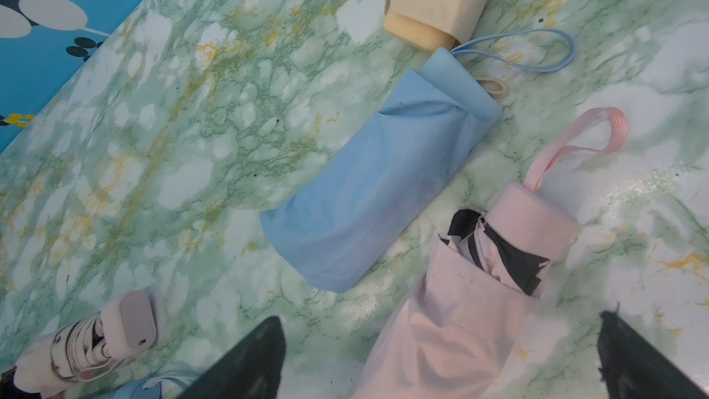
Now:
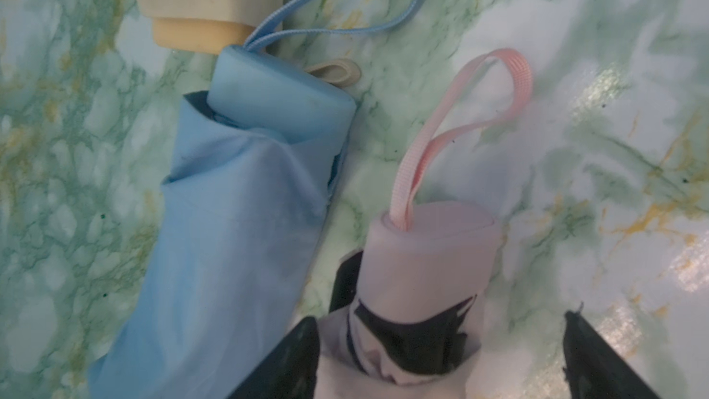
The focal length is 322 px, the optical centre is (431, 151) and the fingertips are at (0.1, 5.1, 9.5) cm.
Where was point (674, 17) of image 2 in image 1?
out of view
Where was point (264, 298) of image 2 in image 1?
[399, 213]
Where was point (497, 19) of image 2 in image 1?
[618, 92]
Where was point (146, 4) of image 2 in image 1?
[398, 5]
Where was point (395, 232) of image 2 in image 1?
[527, 191]
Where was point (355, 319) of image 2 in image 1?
[482, 236]
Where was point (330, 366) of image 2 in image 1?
[457, 258]
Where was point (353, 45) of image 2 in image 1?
[509, 73]
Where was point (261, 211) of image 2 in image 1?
[434, 153]
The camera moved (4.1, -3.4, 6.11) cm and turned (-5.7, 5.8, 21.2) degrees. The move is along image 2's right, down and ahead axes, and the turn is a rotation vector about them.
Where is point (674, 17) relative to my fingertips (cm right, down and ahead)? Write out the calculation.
Match in image 1: out of view, so can't triangulate
Depth ≈ 11.1 cm
Right of the camera ≈ 8.3 cm
Down from the camera ≈ -4.3 cm
From the fingertips = (right, down, depth) - fingertips = (8.3, -4.3, 11.1) - (0.1, 5.1, 9.5) = (8.2, -9.4, 1.6) cm
Is that point where the fingertips would close? no
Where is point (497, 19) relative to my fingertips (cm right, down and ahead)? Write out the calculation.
Match in image 1: (618, 92)
Lens distortion: small
Without the rotation = (618, 92) rotated by (5.7, -5.8, -21.2) degrees = (544, 5)
Shift in x = 544 - 497 = 47 px
Pixels from centre = 544 - 431 = 113 px
Depth = (focal length · move right - pixels from centre · move ahead) / shift = (322 · 4.1 - 113 · 6.11) / 47 = (1320.2 - 690.43) / 47 = 629.77 / 47 = 13.4 cm
Right of the camera ≈ 2.7 cm
Down from the camera ≈ -5.1 cm
From the fingertips = (right, down, depth) - fingertips = (2.7, -5.1, 13.4) - (0.1, 5.1, 9.5) = (2.6, -10.2, 3.9) cm
Is that point where the fingertips would close? no
